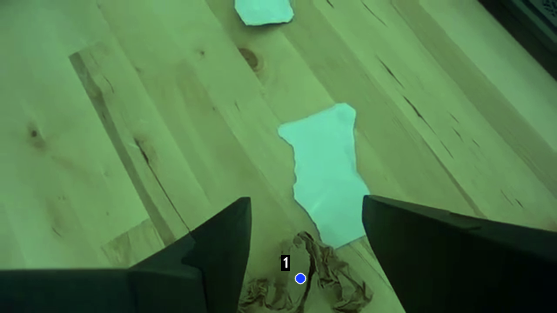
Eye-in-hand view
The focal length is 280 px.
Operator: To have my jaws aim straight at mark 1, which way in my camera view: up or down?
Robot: down
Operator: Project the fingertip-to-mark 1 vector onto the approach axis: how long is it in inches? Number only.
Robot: 2.6
